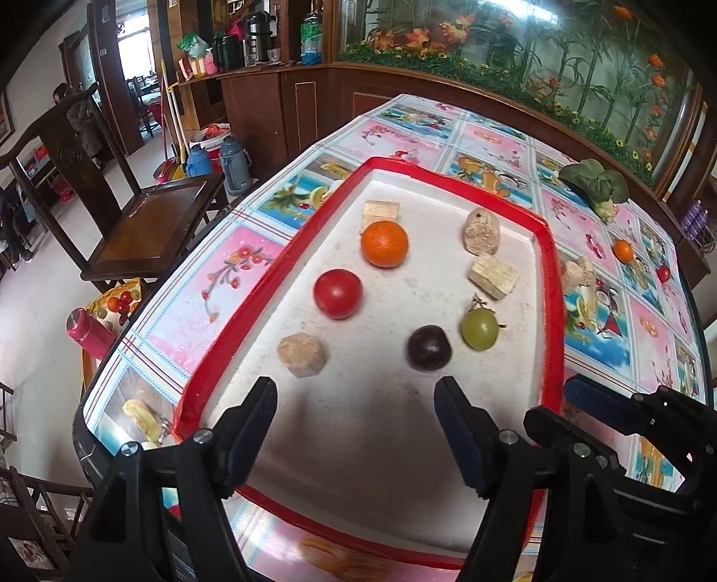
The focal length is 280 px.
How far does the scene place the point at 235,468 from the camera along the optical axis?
2.56 inches

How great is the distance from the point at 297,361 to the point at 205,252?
12.9cm

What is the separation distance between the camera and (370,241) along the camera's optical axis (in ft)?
0.61

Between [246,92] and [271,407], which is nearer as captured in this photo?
[271,407]

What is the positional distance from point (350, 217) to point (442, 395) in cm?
18.2

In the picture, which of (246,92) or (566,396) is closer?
(566,396)

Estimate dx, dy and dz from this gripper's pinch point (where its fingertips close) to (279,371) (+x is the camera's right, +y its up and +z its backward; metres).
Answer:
(-0.045, -0.004, -0.029)

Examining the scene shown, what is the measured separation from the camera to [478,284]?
194 mm

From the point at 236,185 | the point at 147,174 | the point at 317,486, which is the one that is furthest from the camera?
the point at 147,174

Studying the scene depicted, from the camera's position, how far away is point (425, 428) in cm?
14.5

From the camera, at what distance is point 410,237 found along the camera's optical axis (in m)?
0.23

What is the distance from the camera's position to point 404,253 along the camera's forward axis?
0.631 feet

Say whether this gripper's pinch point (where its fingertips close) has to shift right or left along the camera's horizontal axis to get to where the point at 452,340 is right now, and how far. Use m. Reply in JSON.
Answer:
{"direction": "right", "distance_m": 0.066}

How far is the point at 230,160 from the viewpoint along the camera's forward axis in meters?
1.21

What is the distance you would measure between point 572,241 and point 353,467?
33.9cm

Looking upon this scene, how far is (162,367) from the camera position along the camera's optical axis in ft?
0.49

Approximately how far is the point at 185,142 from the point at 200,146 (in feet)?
1.23

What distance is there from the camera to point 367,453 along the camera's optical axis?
13.6cm

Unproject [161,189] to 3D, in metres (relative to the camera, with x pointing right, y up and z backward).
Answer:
(-0.655, 0.405, -0.703)

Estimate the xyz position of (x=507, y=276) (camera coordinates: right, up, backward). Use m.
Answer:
(0.111, 0.024, -0.177)

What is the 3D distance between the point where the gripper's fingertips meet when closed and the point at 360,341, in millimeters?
45

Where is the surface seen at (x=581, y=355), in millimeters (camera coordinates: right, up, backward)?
(195, -41, -174)

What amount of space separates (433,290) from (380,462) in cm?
12.4

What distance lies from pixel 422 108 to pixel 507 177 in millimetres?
253

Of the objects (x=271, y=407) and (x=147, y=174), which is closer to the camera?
(x=271, y=407)

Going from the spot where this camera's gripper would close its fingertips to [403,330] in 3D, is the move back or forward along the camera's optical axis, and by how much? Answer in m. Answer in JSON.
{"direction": "forward", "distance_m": 0.048}

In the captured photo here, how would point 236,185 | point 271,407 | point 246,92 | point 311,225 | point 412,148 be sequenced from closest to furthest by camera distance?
point 271,407 → point 311,225 → point 412,148 → point 246,92 → point 236,185
